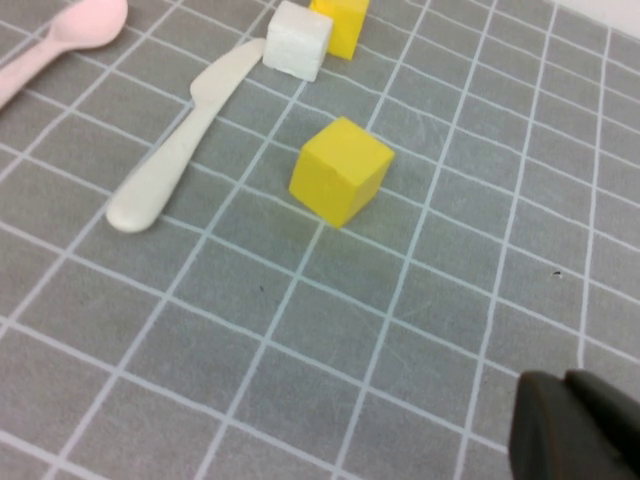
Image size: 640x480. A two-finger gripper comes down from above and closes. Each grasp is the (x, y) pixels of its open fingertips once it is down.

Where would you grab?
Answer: [[294, 153], [378, 217]]

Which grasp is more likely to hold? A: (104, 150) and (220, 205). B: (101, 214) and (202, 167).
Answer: A

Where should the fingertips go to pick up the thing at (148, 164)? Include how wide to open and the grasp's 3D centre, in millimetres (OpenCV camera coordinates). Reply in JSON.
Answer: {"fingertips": [[126, 156], [202, 188]], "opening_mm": 42, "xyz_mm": [-78, -41, 308]}

